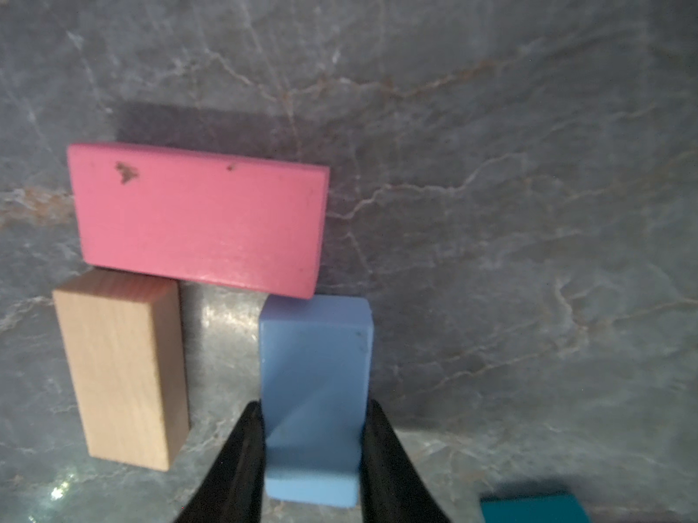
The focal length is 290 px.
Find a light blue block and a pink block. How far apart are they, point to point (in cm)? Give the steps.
Light blue block: at (316, 334), depth ≈ 7.4 cm
Pink block: at (185, 215), depth ≈ 6.8 cm
Offset in the image plane ≈ 4.1 cm
Depth offset = 7.4 - 6.8 = 0.6 cm
Distance = sqrt(offset in the image plane^2 + depth offset^2) = sqrt(4.1^2 + 0.6^2) = 4.1 cm
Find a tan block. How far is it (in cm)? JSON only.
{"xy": [118, 311], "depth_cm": 8.0}
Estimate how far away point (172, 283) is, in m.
0.09
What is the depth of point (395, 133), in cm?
7.1
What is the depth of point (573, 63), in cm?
6.2
